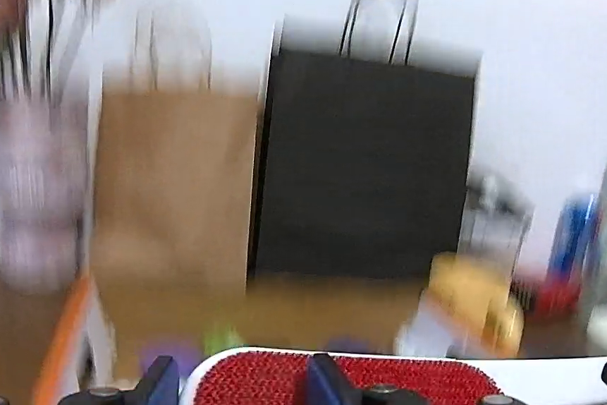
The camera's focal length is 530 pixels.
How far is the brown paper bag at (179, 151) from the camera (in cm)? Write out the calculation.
True size ≈ 20.8 cm
Edges: (96, 145), (254, 158)
Size in the image = √((254 − 96)² + (158 − 145)²) = 159 px
Distance = focal length × true size ÷ size in the image = 530 × 20.8 ÷ 159 = 69.3 cm
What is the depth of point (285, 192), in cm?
61.8
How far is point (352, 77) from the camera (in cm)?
59.2
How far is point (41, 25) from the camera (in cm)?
59.2
